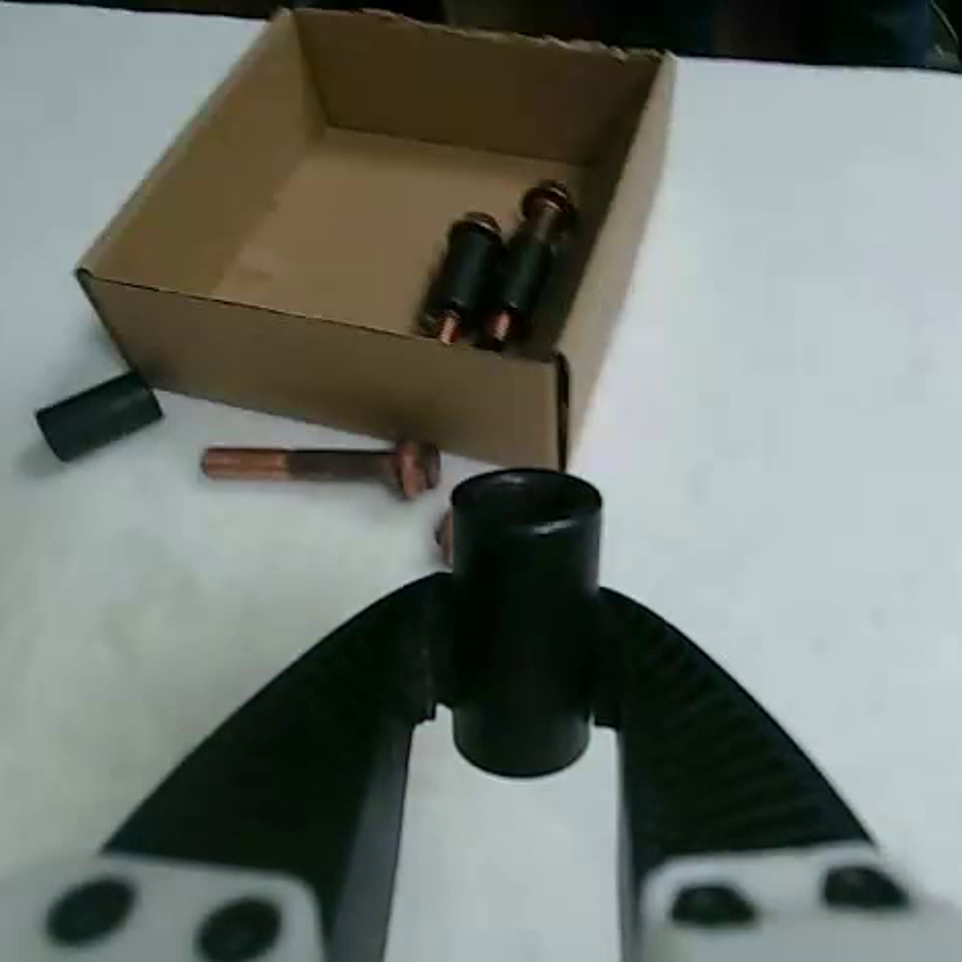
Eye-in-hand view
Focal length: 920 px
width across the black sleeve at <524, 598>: 0.8 inches.
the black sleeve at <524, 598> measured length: 1.7 inches.
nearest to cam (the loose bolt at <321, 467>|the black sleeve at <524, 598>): The black sleeve.
